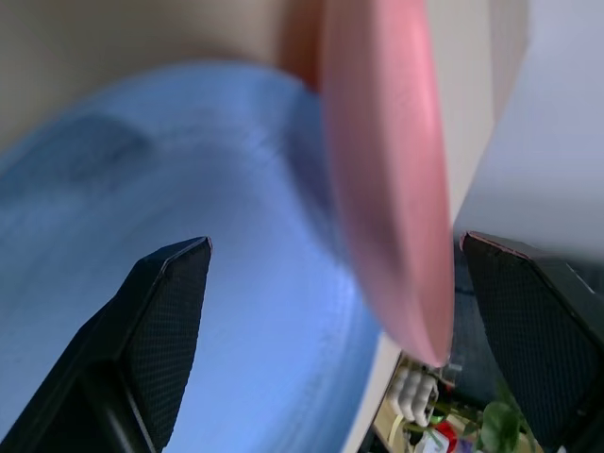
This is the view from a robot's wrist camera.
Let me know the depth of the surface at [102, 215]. 10.7 cm
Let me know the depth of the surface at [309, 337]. 20.9 cm
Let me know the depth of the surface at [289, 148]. 16.3 cm
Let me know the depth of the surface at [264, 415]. 18.3 cm
